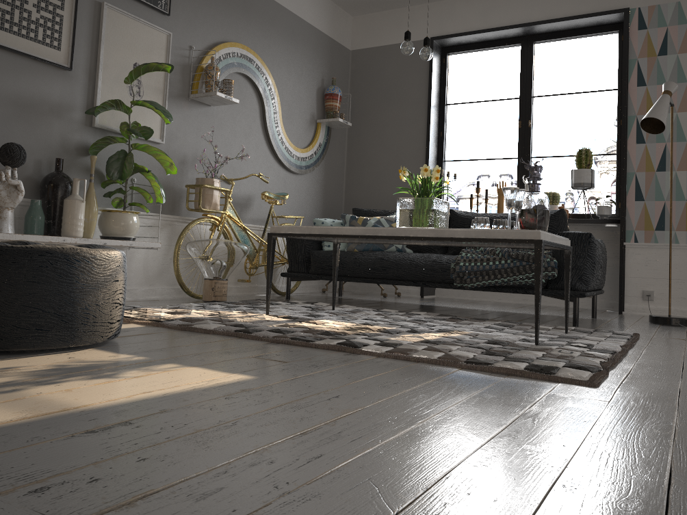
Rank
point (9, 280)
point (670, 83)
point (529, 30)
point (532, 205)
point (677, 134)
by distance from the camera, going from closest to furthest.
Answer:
point (9, 280) → point (532, 205) → point (670, 83) → point (677, 134) → point (529, 30)

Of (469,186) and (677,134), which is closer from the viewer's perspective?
(677,134)

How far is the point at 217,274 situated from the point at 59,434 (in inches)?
119

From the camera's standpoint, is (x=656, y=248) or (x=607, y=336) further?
(x=656, y=248)

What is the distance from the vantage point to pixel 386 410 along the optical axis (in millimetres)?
1428

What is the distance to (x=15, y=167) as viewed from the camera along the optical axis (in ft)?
10.4

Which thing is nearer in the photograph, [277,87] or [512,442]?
[512,442]

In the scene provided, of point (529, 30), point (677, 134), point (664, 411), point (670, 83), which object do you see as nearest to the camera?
point (664, 411)

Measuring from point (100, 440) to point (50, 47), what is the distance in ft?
10.1

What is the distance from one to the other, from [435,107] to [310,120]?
1292 millimetres

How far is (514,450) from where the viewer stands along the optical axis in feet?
3.82

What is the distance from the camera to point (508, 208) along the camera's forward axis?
2.96m

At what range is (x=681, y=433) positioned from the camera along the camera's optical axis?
135 centimetres

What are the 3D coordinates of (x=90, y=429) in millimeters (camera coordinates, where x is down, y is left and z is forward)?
(324, 476, 1166)

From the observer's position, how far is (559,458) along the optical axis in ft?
3.70

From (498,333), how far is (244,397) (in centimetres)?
182

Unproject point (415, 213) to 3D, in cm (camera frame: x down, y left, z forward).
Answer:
(-23, -38, 316)

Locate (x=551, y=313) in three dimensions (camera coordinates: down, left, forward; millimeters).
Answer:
(428, -1600, 4681)

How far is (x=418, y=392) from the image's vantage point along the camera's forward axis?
163 cm

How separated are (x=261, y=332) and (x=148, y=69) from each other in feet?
6.85

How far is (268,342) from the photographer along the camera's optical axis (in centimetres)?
243

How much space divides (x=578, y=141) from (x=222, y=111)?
110 feet

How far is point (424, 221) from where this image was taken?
3132 mm
